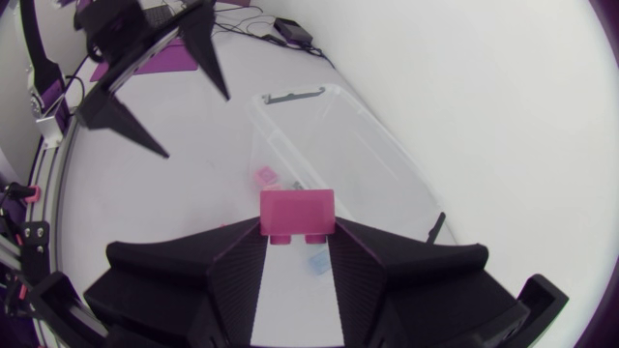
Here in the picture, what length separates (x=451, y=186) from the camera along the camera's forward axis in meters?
0.531

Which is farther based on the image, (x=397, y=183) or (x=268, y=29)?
(x=268, y=29)

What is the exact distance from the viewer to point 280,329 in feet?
0.827

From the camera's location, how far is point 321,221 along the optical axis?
92mm

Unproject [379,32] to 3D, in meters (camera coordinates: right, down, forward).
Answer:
(0.286, -0.474, 0.661)

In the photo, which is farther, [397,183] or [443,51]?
[443,51]

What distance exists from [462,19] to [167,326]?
74.6cm

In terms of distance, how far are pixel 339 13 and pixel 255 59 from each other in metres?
0.461

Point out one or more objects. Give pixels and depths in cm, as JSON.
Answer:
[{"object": "container", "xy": [333, 130], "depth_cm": 39.6}, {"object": "brick", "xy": [297, 215], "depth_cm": 9.3}]

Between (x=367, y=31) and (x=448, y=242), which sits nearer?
(x=448, y=242)

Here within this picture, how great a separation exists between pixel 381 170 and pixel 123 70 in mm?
373

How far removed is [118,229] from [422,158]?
0.766 m

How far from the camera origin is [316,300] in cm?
29.9

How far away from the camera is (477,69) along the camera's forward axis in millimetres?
407

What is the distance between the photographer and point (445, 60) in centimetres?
48.6

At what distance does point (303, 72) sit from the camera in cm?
75.0

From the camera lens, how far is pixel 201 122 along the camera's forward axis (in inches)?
17.21

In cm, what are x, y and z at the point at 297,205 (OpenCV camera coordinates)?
(-0.1, 1.8, 9.4)
